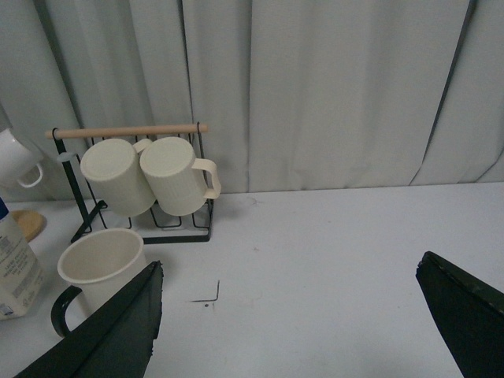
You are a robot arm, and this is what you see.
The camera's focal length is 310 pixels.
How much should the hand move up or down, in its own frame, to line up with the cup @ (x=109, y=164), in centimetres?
Down 10.6 centimetres.
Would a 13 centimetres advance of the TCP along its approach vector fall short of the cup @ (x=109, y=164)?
Yes.
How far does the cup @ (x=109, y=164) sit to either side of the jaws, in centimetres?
Left 19.9 centimetres.
